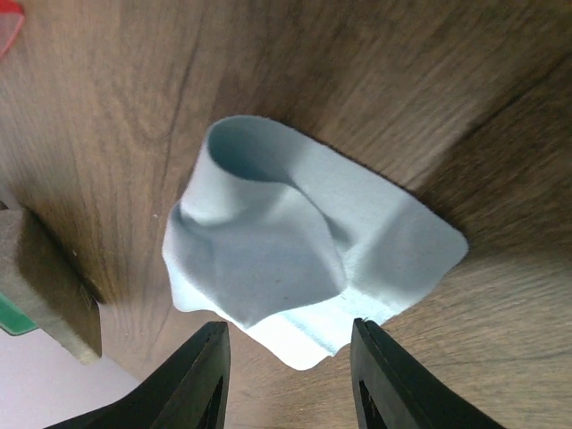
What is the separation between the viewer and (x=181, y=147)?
0.360ft

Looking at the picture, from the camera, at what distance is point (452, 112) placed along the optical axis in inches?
2.41

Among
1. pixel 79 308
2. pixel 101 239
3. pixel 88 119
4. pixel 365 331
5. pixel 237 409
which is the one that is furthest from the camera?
pixel 237 409

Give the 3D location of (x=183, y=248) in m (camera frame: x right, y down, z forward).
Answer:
(-0.033, 0.011, 0.115)

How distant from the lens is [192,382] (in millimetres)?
67

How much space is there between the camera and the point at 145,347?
400 millimetres

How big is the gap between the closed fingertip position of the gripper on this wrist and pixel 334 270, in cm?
2.3

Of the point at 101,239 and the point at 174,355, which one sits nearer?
the point at 174,355

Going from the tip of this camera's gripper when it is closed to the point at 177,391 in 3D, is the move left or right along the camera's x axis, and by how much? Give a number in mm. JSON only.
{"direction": "left", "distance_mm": 20}

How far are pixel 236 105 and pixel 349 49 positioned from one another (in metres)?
0.033

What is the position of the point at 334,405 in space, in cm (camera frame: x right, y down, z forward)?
(2.8, 10.8, 19.5)

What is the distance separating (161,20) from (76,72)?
0.052 meters

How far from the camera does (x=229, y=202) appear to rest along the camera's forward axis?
0.320 ft

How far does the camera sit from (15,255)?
0.232 meters

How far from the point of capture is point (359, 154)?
0.077 m

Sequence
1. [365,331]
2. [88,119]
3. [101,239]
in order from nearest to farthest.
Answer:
[365,331]
[88,119]
[101,239]

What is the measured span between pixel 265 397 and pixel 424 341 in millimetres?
191

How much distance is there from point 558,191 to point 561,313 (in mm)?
33

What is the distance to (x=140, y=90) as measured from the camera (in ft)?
0.336

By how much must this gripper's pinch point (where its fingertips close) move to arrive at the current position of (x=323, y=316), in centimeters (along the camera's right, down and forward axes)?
(1.3, 0.4, 3.7)

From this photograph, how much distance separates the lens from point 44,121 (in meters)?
0.151

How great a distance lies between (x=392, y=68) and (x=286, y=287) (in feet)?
0.218

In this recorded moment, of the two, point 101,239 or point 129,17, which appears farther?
point 101,239

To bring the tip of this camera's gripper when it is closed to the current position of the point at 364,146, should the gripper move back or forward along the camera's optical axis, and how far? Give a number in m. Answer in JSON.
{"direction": "back", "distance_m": 0.020}

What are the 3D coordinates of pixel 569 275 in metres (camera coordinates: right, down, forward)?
(0.058, 0.012, 0.070)

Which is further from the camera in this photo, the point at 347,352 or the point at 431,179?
the point at 347,352

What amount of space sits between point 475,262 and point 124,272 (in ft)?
0.735
